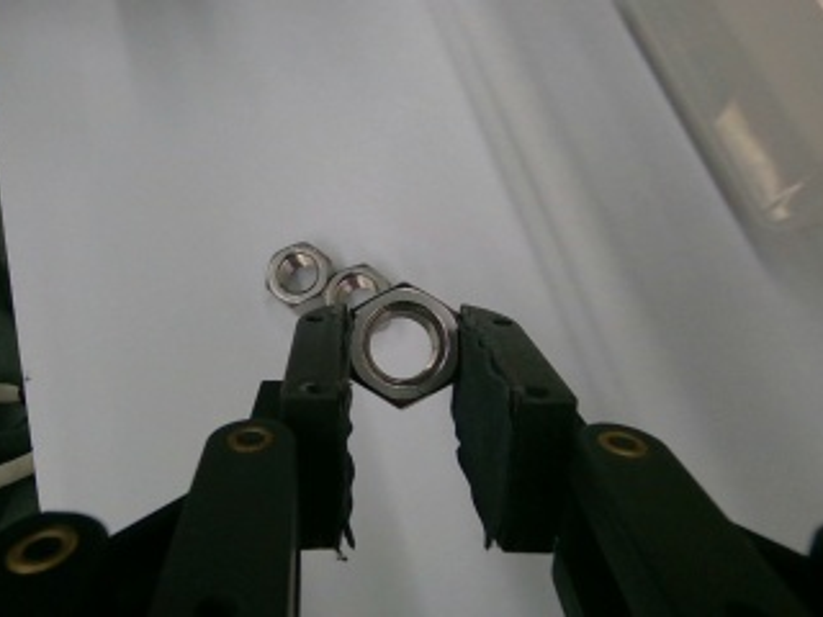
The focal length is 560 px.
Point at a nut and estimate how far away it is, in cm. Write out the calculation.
Location: (297, 289)
Endpoints: (283, 303), (312, 245)
Span in the image = sqrt((312 - 283)**2 + (303 - 245)**2) = 65 px
True span ~ 2.1 cm
Distance from the camera = focal length * true span / span in the image = 560 * 2.1 / 65 = 18.1 cm
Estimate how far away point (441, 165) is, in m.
0.202
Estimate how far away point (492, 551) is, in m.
0.164
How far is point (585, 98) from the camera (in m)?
0.200
